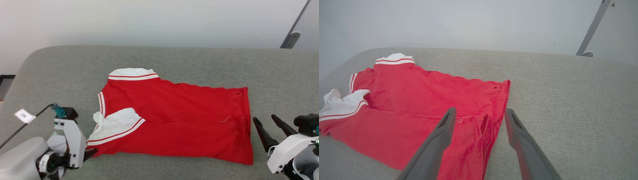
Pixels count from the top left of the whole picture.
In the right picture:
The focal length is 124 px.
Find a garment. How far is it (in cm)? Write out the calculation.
Location: (418, 100)
Endpoints: (398, 169), (422, 68)
Apparent size = sqrt((422 - 398)^2 + (169 - 68)^2) = 104 px
Actual size ≈ 22.4 cm
Distance = focal length * actual size / apparent size = 124 * 22.4 / 104 = 26.7 cm
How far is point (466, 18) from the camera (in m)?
0.498
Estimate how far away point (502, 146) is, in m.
0.200
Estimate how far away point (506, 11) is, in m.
0.446
